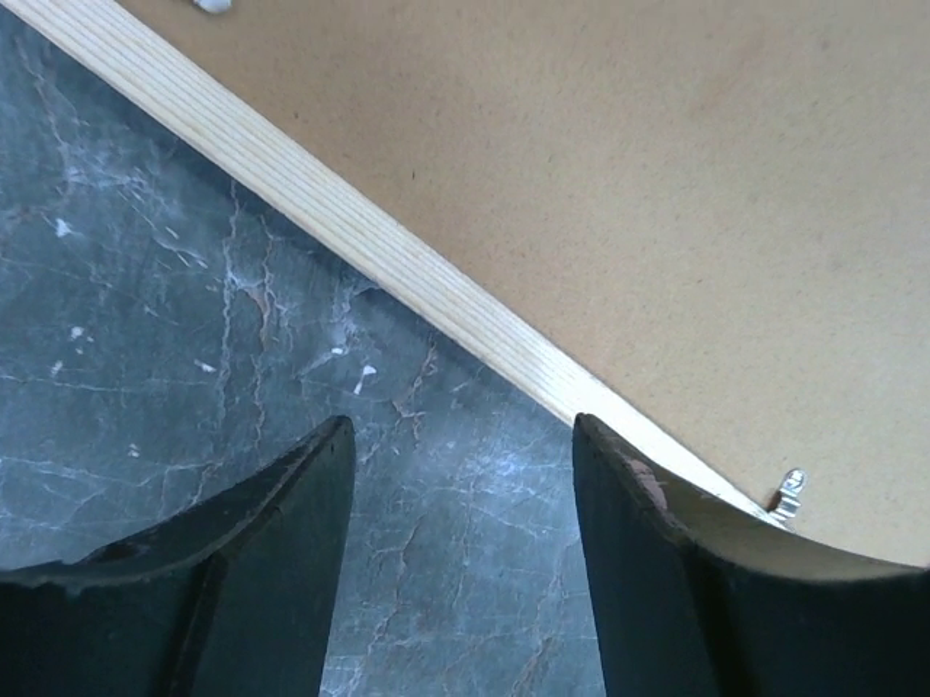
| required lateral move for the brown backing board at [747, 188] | right |
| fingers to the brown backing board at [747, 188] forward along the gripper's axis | 0.07 m |
